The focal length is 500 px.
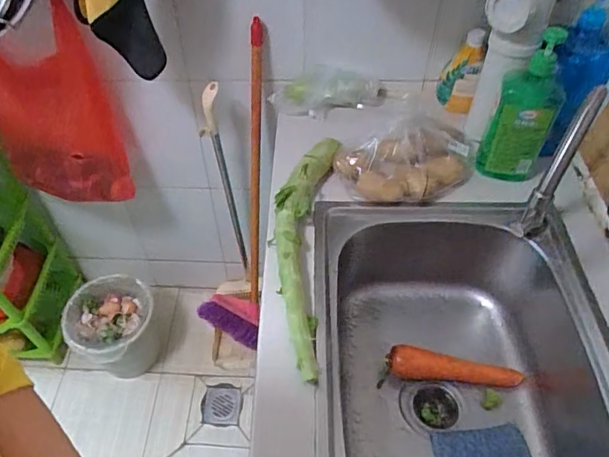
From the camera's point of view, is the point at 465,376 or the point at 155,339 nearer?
the point at 465,376

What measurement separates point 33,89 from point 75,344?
0.648 m

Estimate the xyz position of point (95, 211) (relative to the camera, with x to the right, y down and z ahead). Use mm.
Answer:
(-593, -47, 1372)

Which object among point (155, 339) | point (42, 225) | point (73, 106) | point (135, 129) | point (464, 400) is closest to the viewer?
point (464, 400)

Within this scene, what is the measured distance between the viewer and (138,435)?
1.354 m

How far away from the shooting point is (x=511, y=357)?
36.77 inches

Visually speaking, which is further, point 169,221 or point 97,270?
point 97,270

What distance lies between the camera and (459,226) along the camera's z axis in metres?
0.915

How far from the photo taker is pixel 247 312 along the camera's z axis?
1.449m

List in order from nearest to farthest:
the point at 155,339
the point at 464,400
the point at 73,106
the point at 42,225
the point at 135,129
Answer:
the point at 464,400 < the point at 73,106 < the point at 135,129 < the point at 42,225 < the point at 155,339

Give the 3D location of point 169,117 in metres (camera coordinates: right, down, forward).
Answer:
(-0.288, -0.237, 1.044)

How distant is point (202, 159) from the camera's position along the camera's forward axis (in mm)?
1182

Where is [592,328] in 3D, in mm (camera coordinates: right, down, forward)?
(415, 145, 754)

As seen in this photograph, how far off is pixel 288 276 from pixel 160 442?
0.877 metres

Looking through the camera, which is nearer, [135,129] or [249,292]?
[135,129]

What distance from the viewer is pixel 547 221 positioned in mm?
874

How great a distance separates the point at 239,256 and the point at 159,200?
0.308 metres

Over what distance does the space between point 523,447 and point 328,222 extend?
472 millimetres

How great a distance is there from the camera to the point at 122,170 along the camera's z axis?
1.111 m

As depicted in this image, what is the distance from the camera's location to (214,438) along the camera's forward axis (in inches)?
53.56

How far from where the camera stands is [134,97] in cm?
101.7

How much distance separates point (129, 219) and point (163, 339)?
413 millimetres

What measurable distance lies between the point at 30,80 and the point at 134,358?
33.71 inches
